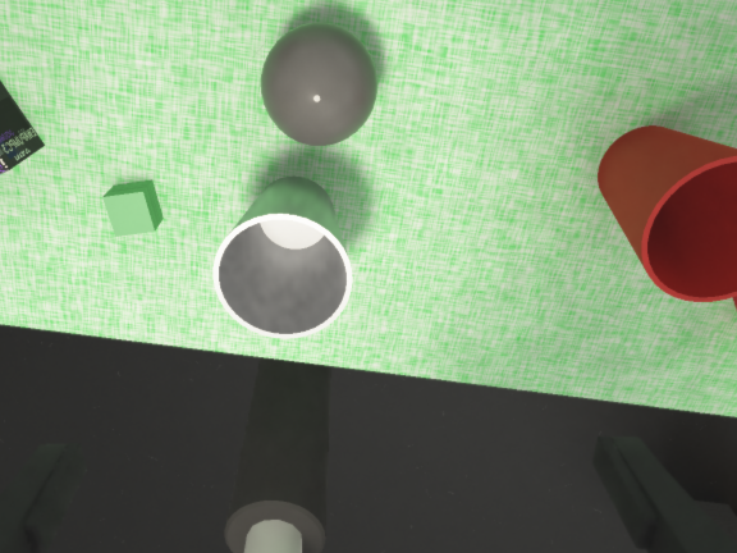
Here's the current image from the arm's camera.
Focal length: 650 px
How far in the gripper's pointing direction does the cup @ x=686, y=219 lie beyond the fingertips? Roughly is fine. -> 30 centimetres
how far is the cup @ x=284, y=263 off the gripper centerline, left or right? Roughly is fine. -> 3 centimetres left
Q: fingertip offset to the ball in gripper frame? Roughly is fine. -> 1 centimetre left, 1 centimetre up, 27 centimetres forward
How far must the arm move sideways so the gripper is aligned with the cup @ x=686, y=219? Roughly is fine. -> 22 centimetres right
